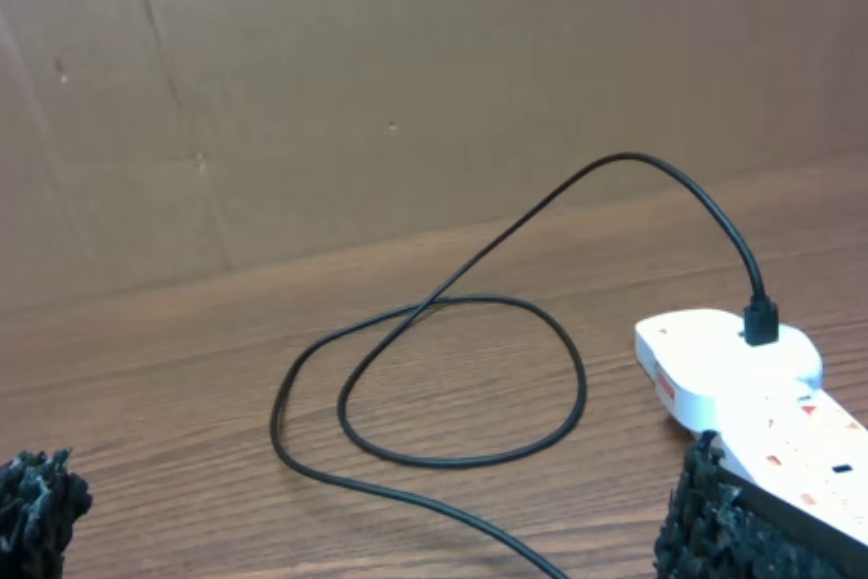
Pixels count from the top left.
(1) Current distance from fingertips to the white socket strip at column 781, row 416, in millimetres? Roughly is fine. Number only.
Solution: 277
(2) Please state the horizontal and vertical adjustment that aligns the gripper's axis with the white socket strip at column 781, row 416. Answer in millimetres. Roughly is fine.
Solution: 192 to the right, 116 down
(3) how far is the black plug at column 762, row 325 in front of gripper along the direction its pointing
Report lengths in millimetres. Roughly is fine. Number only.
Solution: 179
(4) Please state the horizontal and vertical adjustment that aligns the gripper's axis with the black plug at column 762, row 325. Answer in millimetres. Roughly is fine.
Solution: 180 to the right, 75 down
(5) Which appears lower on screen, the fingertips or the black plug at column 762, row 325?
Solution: the fingertips
